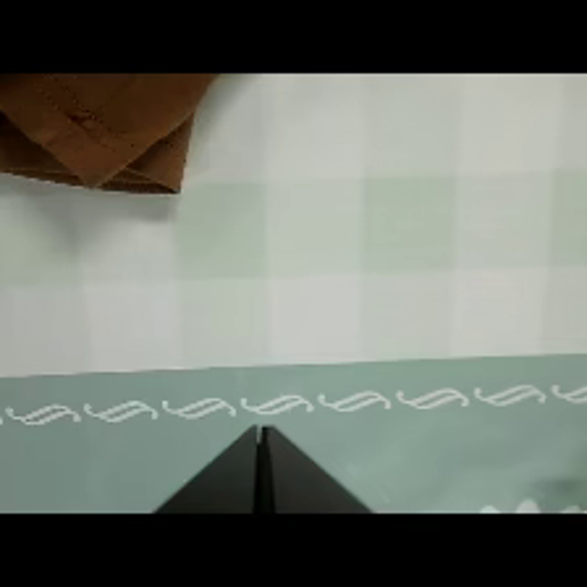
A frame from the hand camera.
What's the camera's distance to the spot at pixel 514,250? No need to be exact. Reply in plain English. -> That's 0.27 meters.
Quick sanity check: the spot at pixel 331,234 more than 0.2 meters out from the camera? Return a boolean. -> true
Could you work out the distance between the spot at pixel 459,465 and the spot at pixel 331,234? No need to be exact. Reply in plain English. -> Roughly 0.13 meters.
Please determine how far apart the spot at pixel 449,132 and the spot at pixel 436,318 are. No need to be exact. Reply in plain English. -> About 0.08 meters.
